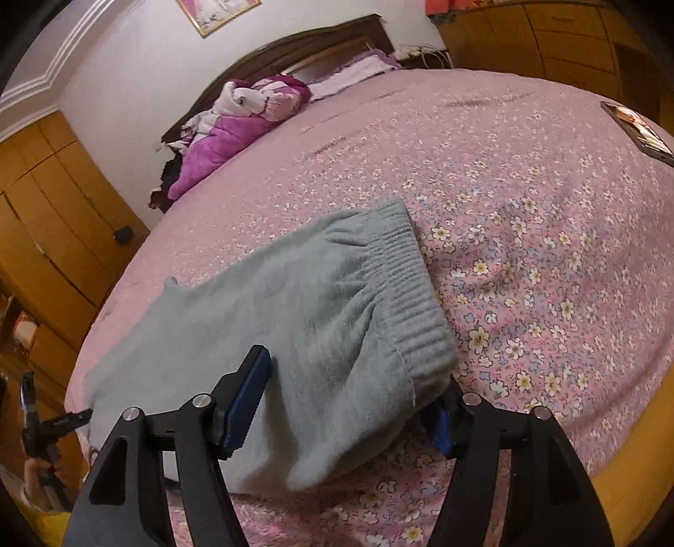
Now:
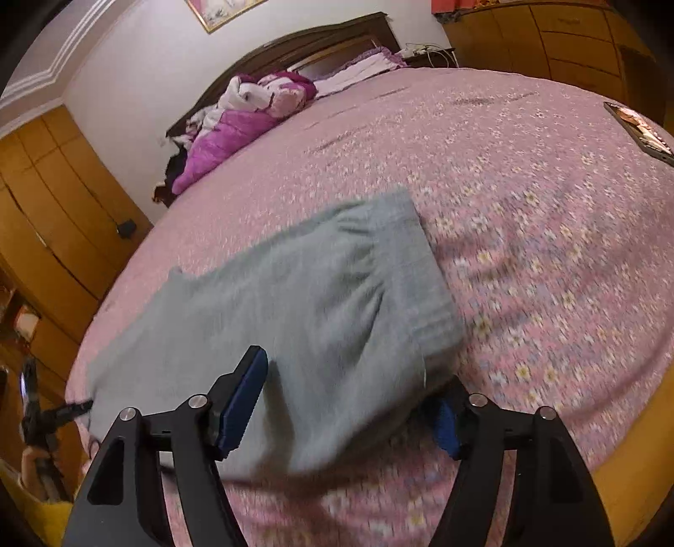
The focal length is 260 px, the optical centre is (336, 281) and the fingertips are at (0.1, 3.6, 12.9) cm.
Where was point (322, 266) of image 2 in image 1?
[314, 280]
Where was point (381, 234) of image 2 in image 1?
[373, 246]
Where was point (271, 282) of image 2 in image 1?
[265, 295]
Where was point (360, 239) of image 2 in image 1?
[352, 251]
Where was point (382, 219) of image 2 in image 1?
[375, 231]
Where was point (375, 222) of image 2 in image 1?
[368, 234]
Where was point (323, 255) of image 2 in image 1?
[315, 268]
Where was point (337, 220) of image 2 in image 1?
[330, 231]
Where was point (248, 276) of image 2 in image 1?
[243, 287]
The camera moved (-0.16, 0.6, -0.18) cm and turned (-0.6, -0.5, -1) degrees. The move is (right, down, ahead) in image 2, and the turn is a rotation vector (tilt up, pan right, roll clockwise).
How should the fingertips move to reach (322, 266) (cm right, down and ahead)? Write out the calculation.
Same point in image 1: (314, 280)
Lens distortion: small
Corrected for the turn = (314, 280) rotated by (0.6, 0.5, 1) degrees = (316, 277)
Disparity in y = 277 - 266 = 11 px
Pixels from centre = 277 - 281 = -4 px
Depth = (focal length * move down - pixels from centre * move ahead) / disparity = (260 * 0.6 - (-4) * (-0.18)) / 11 = (156 - 0.72) / 11 = 155.28 / 11 = 14.1 cm
Right of the camera = (x - centre x) * depth / focal length = (322 - 336) * 14.1 / 260 = -0.8 cm
Down from the camera = (y - centre y) * depth / focal length = (266 - 281) * 14.1 / 260 = -0.8 cm
From the fingertips = (right, down, depth) - fingertips = (-0.8, -0.8, 14.1) - (0.1, 3.6, 12.9) = (-0.9, -4.4, 1.2) cm
If I closed now, would that point be between the fingertips? no
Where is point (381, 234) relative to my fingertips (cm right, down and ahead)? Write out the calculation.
Same point in image 1: (373, 246)
Lens distortion: small
Corrected for the turn = (373, 246) rotated by (0.6, 0.5, 1) degrees = (376, 244)
Disparity in y = 244 - 234 = 10 px
Pixels from centre = 244 - 281 = -37 px
Depth = (focal length * move down - pixels from centre * move ahead) / disparity = (260 * 0.6 - (-37) * (-0.18)) / 10 = (156 - 6.66) / 10 = 149.34 / 10 = 14.9 cm
Right of the camera ≈ 2.7 cm
Down from the camera ≈ -2.8 cm
From the fingertips = (right, down, depth) - fingertips = (2.7, -2.8, 14.9) - (0.1, 3.6, 12.9) = (2.6, -6.4, 2.0) cm
If I closed now, would that point be between the fingertips? no
